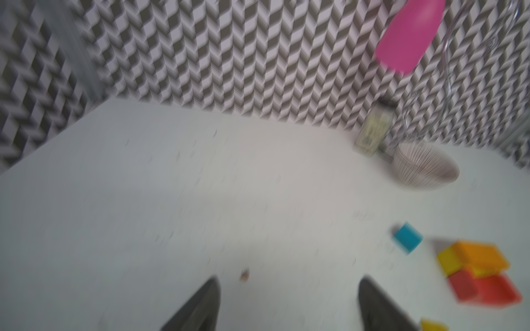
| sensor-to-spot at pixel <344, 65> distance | 447 mm. |
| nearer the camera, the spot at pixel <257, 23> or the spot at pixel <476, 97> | The spot at pixel <257, 23>. |
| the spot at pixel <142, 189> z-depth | 266 mm. |
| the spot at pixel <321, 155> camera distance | 409 mm. |
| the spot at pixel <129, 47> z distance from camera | 388 mm. |
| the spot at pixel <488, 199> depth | 414 mm. |
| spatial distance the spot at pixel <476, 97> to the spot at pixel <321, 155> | 512 mm. |
